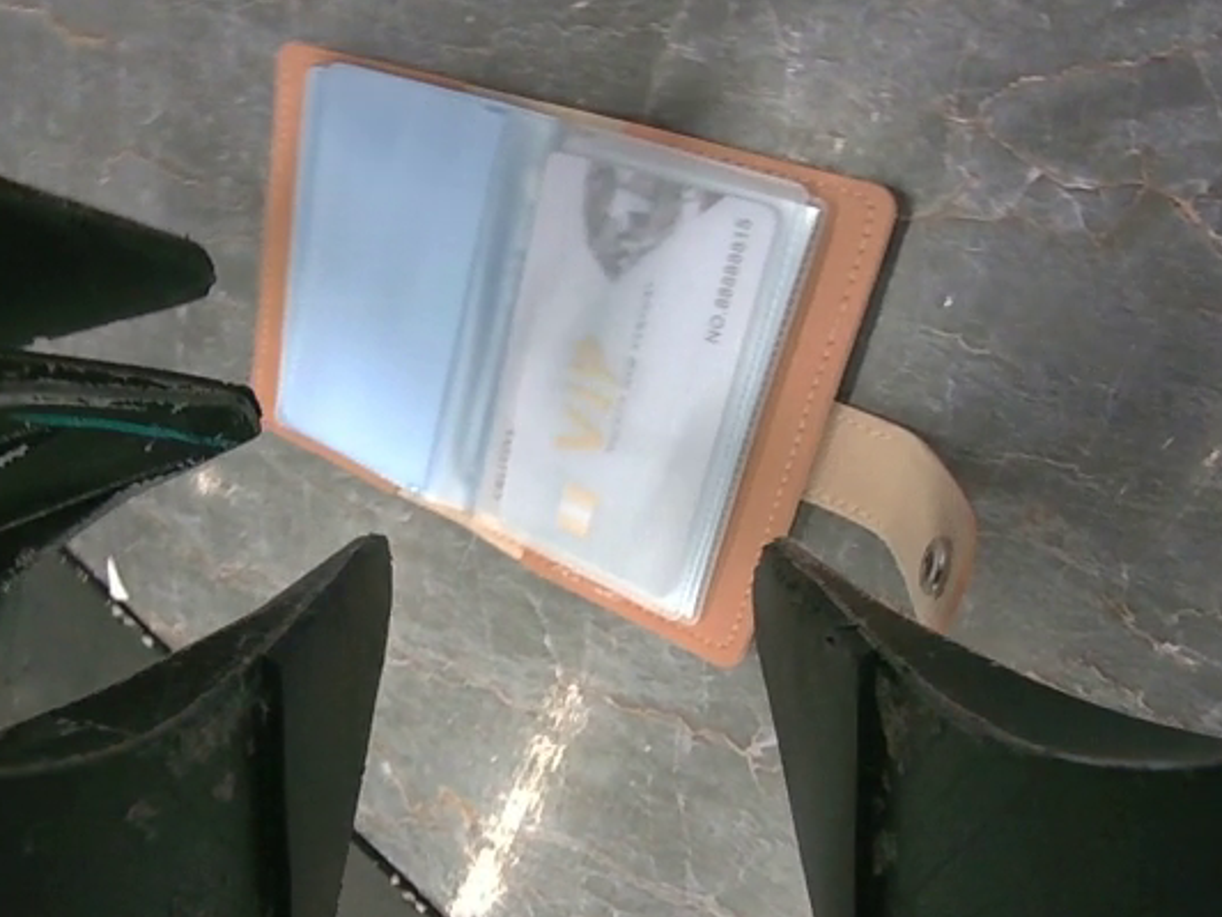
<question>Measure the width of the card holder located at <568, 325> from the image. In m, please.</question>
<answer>0.102 m</answer>
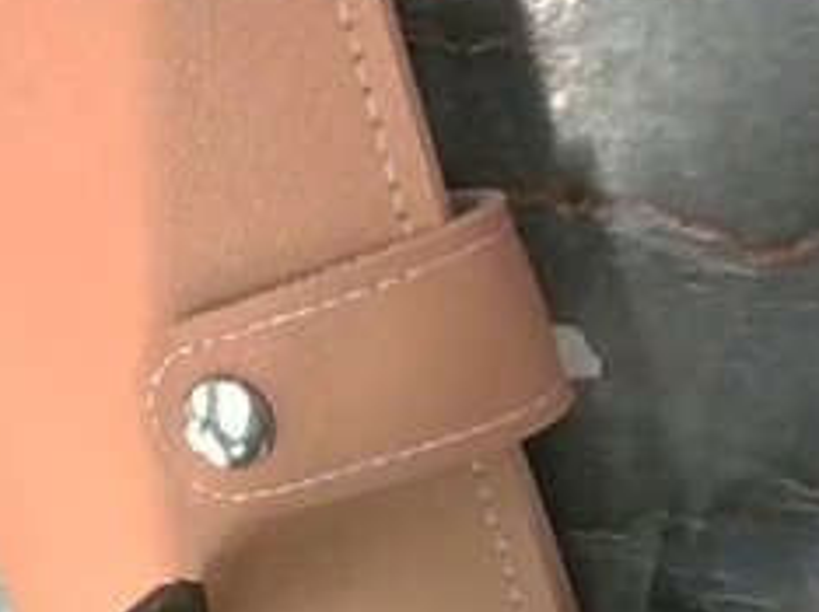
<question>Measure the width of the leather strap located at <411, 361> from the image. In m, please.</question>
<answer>0.021 m</answer>
